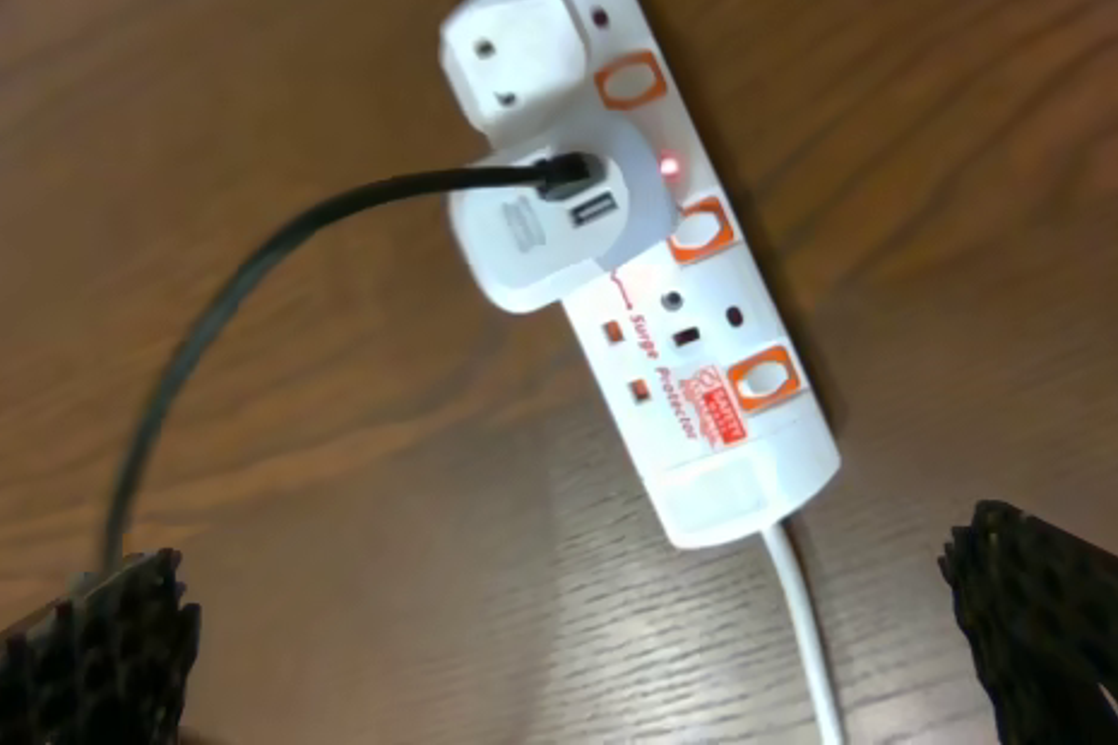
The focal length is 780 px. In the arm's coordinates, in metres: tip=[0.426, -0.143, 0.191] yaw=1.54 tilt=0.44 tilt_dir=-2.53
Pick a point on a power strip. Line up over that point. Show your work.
Power strip: at (703, 400)
Spot straight below the gripper: (681, 371)
Offset right in the picture: about 0.007 m
Offset up in the picture: about -0.010 m
Picture right, in the arm's axes = (cos(yaw), sin(yaw)) = (cos(1.54), sin(1.54)) = (0.031, 1.000)
Picture up, in the arm's axes = (-sin(yaw), cos(yaw)) = (-1.000, 0.031)
Move = offset right * picture right + offset up * picture up = 0.007 * (0.031, 1.000) + (-0.010) * (-1.000, 0.031) = (0.010, 0.007) m
Target = tip + move = (0.426, -0.143) + (0.010, 0.007) = (0.436, -0.136) m
Length of the move = sqrt(0.010^2 + 0.007^2) = 0.012 m
Lined up before the move (within 0.02 m)? 0.012 < 0.02, so yes
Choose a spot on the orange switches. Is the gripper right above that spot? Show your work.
Orange switches: at (700, 239)
Spot straight below the gripper: (681, 371)
Offset right in the picture: about 0.006 m
Offset up in the picture: about 0.045 m
Picture right, in the arm's axes = (cos(yaw), sin(yaw)) = (cos(1.54), sin(1.54)) = (0.031, 1.000)
Picture up, in the arm's axes = (-sin(yaw), cos(yaw)) = (-1.000, 0.031)
Move = offset right * picture right + offset up * picture up = 0.006 * (0.031, 1.000) + 0.045 * (-1.000, 0.031) = (-0.045, 0.007) m
Target = tip + move = (0.426, -0.143) + (-0.045, 0.007) = (0.381, -0.136) m
Length of the move = sqrt((-0.045)^2 + 0.007^2) = 0.046 m
Lined up (within 0.02 m)? 0.046 >= 0.02, so no
